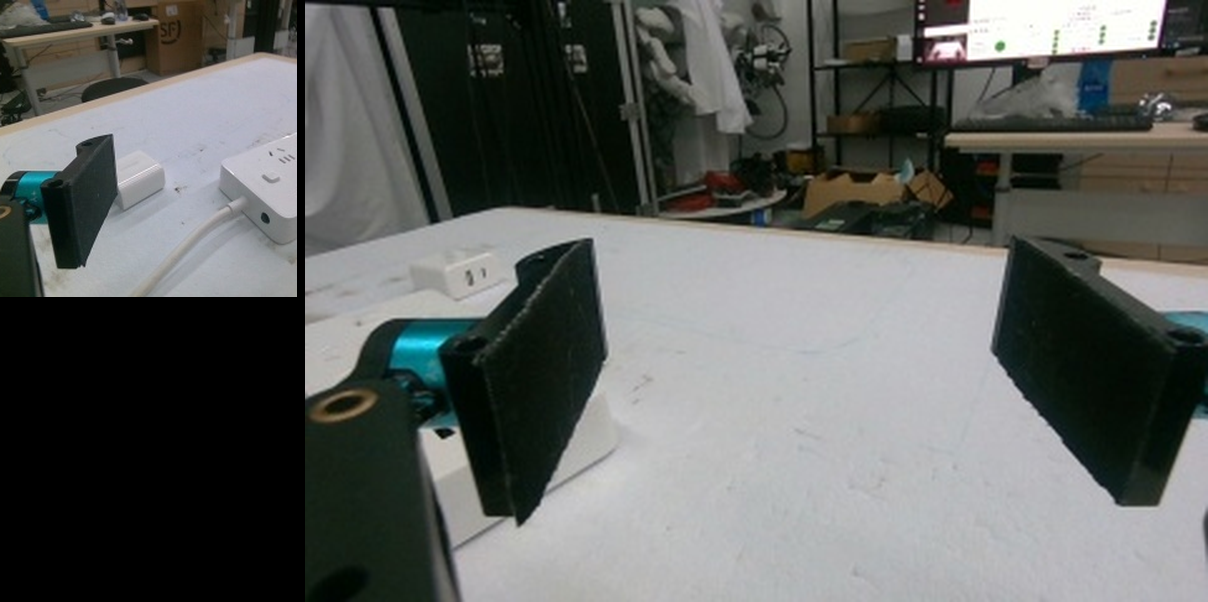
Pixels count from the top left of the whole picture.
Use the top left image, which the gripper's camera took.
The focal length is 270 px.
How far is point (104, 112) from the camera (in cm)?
42.7
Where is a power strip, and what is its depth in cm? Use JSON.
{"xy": [289, 182], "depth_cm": 23.0}
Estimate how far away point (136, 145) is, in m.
0.342
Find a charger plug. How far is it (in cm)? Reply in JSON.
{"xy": [139, 180], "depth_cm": 24.4}
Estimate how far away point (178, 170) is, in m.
0.297
